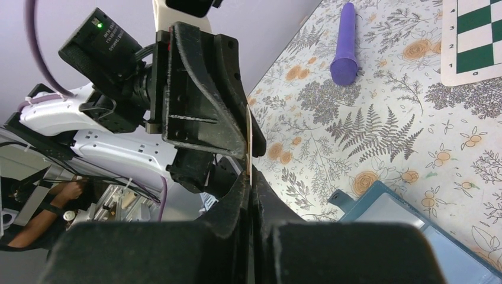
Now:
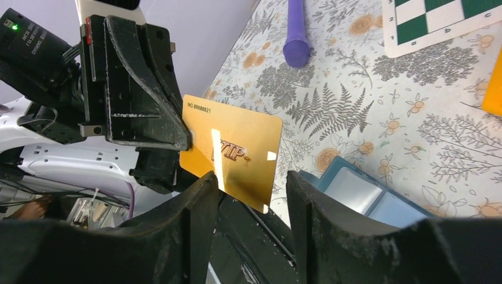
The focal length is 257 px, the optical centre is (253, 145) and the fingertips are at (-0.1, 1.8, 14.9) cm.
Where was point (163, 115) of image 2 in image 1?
[221, 122]
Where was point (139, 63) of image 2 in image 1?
[200, 69]
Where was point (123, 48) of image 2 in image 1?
[187, 53]
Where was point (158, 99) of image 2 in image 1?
[218, 105]
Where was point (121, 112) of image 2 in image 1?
[178, 113]
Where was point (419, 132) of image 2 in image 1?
[473, 167]
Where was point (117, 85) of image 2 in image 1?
[177, 87]
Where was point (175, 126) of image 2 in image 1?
[233, 134]
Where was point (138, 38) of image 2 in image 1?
[201, 44]
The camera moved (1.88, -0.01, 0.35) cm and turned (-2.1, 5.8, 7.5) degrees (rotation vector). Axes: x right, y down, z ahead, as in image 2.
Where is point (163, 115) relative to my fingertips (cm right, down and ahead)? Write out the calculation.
Match in image 1: (221, 122)
Lens distortion: small
Corrected for the turn = (221, 122) rotated by (2.1, -5.8, -7.5) degrees = (191, 118)
Parallax in x = 191 − 163 = 28 px
Pixels from centre = 191 − 253 = -62 px
Depth = (focal length × move right − pixels from centre × move ahead) / parallax = (257 × 1.88 − (-62) × 0.35) / 28 = (483.16 − (-21.7)) / 28 = 504.86 / 28 = 18.0 cm
Right of the camera = (x − centre x) × depth / focal length = (163 − 253) × 18.0 / 257 = -6.3 cm
Down from the camera = (y − centre y) × depth / focal length = (115 − 145) × 18.0 / 257 = -2.1 cm
From the fingertips = (right, down, depth) − fingertips = (-6.3, -2.1, 18.0) − (-0.1, 1.8, 14.9) = (-6.2, -3.9, 3.1) cm
Between the fingers? no
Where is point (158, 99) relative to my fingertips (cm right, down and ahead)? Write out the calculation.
Match in image 1: (218, 105)
Lens distortion: small
Corrected for the turn = (218, 105) rotated by (2.1, -5.8, -7.5) degrees = (185, 101)
Parallax in x = 185 − 158 = 27 px
Pixels from centre = 185 − 253 = -68 px
Depth = (focal length × move right − pixels from centre × move ahead) / parallax = (257 × 1.88 − (-68) × 0.35) / 27 = (483.16 − (-23.8)) / 27 = 506.96 / 27 = 18.8 cm
Right of the camera = (x − centre x) × depth / focal length = (158 − 253) × 18.8 / 257 = -6.9 cm
Down from the camera = (y − centre y) × depth / focal length = (99 − 145) × 18.8 / 257 = -3.4 cm
From the fingertips = (right, down, depth) − fingertips = (-6.9, -3.4, 18.8) − (-0.1, 1.8, 14.9) = (-6.8, -5.2, 3.9) cm
Between the fingers? no
